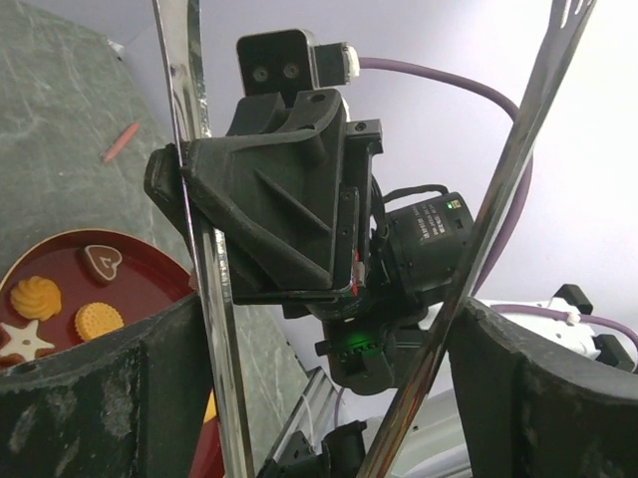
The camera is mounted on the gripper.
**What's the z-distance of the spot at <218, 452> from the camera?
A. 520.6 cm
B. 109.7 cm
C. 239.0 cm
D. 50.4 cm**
D.

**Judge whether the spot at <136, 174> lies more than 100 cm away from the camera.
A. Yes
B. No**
B.

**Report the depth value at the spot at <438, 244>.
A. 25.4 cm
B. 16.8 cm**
A.

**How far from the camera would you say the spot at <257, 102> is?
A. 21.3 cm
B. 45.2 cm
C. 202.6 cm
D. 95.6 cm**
A.

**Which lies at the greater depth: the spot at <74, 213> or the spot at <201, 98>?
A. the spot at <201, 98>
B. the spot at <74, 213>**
B.

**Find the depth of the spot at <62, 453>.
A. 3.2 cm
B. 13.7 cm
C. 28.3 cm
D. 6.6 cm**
D.

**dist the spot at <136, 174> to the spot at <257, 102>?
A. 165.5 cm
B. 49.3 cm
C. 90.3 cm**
B.

